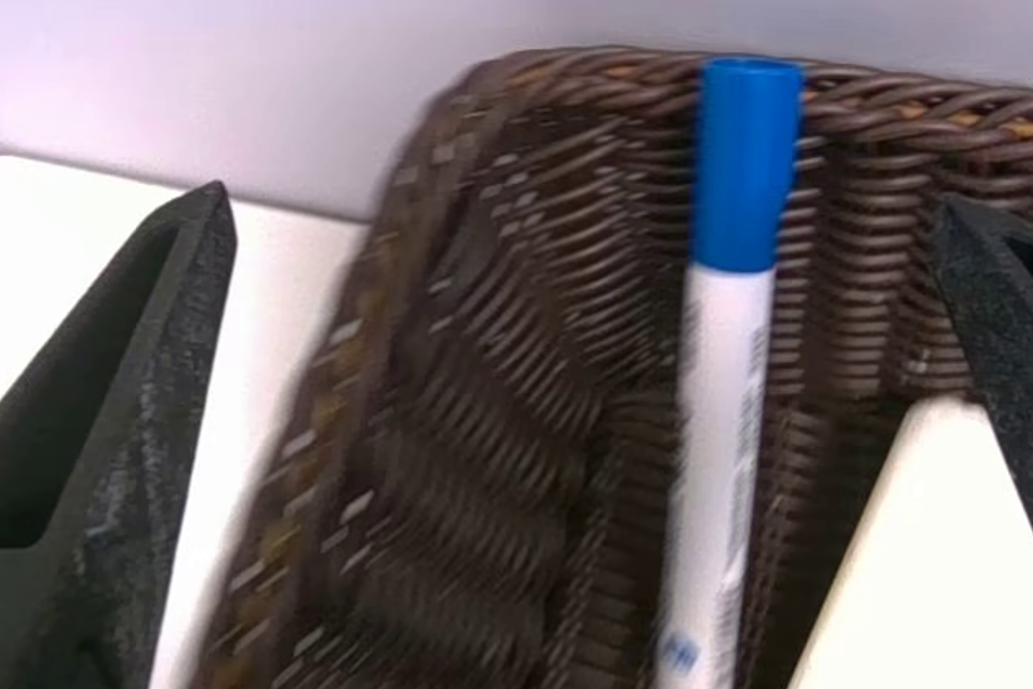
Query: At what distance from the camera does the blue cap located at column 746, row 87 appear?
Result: 18.5 centimeters
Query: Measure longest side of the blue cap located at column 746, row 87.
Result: 3.9 centimeters
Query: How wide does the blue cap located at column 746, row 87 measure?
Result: 1.7 centimeters
